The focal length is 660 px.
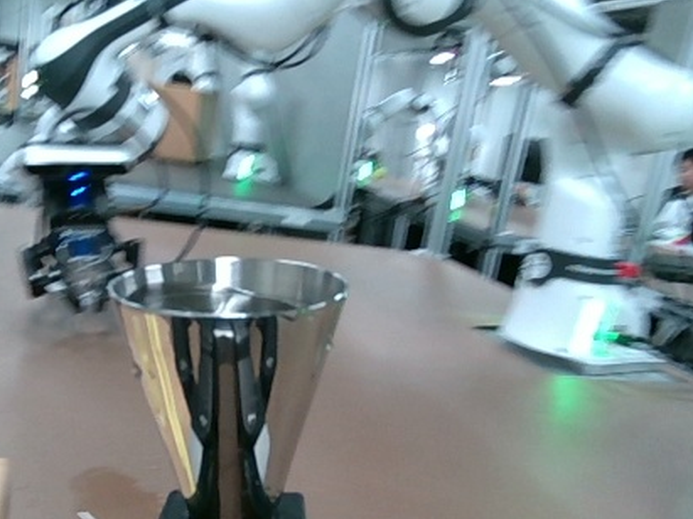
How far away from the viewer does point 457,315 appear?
109.5cm

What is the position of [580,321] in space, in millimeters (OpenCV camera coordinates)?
(315, 85, 920)

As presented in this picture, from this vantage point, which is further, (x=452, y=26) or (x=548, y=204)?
(x=548, y=204)

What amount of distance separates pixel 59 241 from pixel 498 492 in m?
0.500

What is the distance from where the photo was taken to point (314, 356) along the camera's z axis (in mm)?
121

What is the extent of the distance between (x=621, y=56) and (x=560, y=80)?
7.1 cm

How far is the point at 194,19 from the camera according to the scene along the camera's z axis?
744 mm

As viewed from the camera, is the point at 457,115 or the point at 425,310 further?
the point at 457,115

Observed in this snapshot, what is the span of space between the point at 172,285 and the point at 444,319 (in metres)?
0.936

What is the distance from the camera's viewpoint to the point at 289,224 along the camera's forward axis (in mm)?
2181

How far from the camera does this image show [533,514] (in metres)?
0.510

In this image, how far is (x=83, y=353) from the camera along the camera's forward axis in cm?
63.6

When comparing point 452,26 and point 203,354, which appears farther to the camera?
point 452,26

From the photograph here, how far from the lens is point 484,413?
27.35 inches

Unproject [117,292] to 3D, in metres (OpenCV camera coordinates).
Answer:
(-0.046, 0.007, 0.128)

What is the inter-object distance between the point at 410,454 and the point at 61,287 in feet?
1.363

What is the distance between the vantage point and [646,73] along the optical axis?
0.825 metres

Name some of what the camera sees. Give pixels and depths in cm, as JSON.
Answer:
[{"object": "jigger", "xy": [225, 359], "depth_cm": 10.9}]
